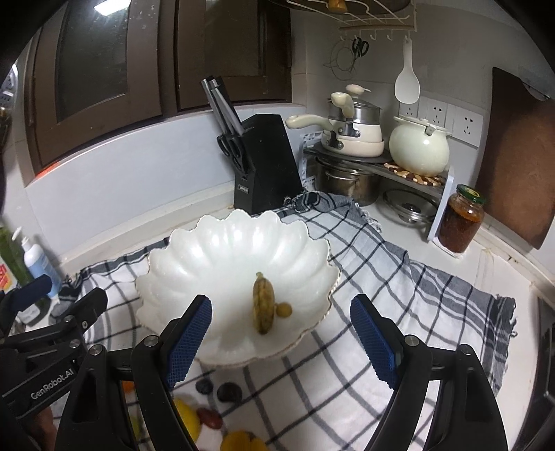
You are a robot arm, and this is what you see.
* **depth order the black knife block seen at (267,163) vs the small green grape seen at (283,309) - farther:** The black knife block.
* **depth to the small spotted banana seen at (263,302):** 272 mm.
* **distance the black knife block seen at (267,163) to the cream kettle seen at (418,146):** 340 mm.
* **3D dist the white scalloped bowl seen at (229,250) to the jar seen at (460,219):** 488 mm.
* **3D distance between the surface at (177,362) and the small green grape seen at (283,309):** 227 mm.
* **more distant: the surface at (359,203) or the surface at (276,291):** The surface at (359,203).
